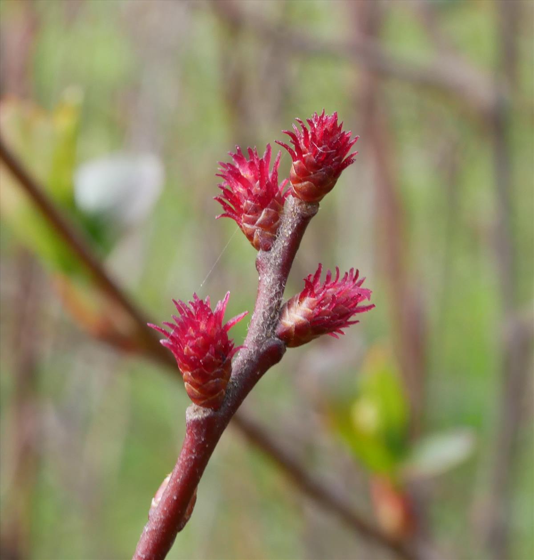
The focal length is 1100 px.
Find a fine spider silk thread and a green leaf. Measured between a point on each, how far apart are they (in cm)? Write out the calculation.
Fine spider silk thread: at (219, 257), depth: about 8.4 cm
Green leaf: at (374, 415), depth: about 10.6 cm
Difference in the image plane: about 2.0 cm
Depth difference = 10.6 - 8.4 = 2.2 cm
Straight-line distance = sqrt(difference in the image plane^2 + depth difference^2) = sqrt(2.0^2 + 2.2^2) = 3.0 cm
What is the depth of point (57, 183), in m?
0.086
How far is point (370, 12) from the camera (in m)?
0.158
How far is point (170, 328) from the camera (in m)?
0.055
